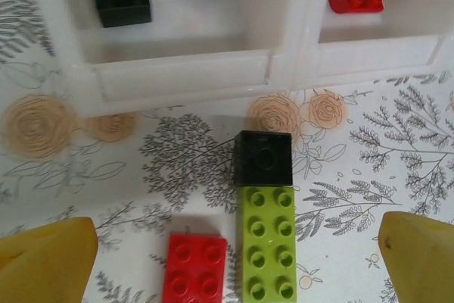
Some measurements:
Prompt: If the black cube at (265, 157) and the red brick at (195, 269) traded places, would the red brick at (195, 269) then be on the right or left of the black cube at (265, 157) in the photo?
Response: Right.

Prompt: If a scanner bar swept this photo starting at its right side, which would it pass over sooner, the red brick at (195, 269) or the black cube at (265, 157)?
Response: The black cube.

